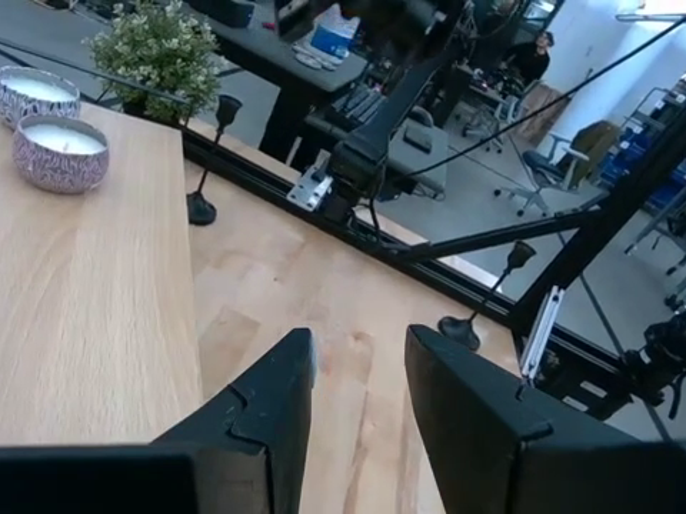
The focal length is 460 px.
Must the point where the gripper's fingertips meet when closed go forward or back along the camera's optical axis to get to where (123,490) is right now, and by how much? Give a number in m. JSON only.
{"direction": "back", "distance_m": 0.075}

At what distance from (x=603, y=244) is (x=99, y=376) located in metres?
0.708

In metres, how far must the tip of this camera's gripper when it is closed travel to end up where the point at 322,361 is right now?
0.427

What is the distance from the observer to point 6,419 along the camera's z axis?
0.184 m

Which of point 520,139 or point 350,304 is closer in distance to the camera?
point 350,304

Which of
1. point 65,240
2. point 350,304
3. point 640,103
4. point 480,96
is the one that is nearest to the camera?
point 65,240

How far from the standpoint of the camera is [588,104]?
4.970 metres

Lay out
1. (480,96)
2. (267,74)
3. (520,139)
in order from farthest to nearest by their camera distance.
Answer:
1. (520,139)
2. (480,96)
3. (267,74)

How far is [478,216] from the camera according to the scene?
3.600 m

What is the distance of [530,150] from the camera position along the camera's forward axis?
5.240 meters

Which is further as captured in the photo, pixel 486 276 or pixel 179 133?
pixel 486 276

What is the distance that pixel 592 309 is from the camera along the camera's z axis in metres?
3.547

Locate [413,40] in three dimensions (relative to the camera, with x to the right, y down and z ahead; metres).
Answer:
(0.075, -0.233, 0.504)

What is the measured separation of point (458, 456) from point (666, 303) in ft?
17.217

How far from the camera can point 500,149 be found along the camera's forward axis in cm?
535.0

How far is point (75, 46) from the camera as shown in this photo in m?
3.091

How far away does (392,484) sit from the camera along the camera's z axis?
0.435 metres

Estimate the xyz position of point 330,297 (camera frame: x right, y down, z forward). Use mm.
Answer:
(-18, 56, 634)

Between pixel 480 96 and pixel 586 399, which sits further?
pixel 480 96

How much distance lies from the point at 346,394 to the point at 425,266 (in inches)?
14.03

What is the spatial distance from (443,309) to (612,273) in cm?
439.6

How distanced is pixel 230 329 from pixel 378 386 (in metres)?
0.181

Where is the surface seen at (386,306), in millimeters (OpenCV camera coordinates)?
(62, 72, 680)

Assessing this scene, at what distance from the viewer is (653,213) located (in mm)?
5735

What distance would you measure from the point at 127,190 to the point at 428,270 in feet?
1.776

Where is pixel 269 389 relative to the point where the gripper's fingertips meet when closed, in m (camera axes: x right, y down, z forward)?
(-0.014, 0.001, -0.037)

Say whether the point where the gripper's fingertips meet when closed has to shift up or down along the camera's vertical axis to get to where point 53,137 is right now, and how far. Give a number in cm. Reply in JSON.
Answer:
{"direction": "up", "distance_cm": 10.5}
